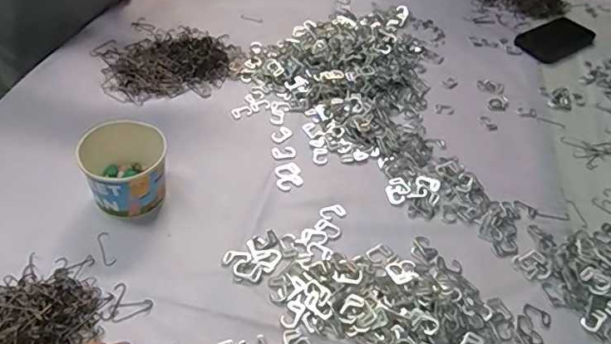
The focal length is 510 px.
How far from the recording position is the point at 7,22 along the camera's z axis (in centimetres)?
81.5

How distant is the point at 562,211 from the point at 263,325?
1.373 ft

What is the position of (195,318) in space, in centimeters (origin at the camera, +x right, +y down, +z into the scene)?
(-11.0, 14.8, 51.0)

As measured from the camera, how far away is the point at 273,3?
0.974 m

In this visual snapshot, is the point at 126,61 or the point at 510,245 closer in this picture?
the point at 510,245

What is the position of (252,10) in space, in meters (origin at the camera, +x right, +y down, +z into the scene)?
(-0.099, -0.300, 0.948)

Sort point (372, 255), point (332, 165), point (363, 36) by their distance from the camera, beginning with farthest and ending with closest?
point (363, 36) → point (332, 165) → point (372, 255)

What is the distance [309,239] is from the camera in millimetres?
588

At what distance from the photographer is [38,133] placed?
2.104 ft

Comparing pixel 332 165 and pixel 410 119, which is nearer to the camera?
pixel 332 165

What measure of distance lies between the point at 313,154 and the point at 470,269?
25.1cm

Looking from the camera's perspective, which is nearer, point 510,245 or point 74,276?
point 74,276

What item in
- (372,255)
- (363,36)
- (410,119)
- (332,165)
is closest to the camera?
(372,255)

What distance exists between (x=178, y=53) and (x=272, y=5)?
0.880 feet

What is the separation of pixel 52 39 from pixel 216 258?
1.775 feet

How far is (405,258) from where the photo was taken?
58.2cm

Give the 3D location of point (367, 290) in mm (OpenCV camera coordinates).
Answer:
(65, 125, 533)

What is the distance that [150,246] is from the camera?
56.5cm

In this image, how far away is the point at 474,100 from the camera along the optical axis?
817 mm

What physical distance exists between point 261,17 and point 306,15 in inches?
3.48

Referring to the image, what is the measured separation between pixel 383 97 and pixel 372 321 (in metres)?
0.375

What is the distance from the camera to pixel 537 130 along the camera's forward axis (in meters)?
0.774

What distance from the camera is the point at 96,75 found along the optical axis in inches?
29.79
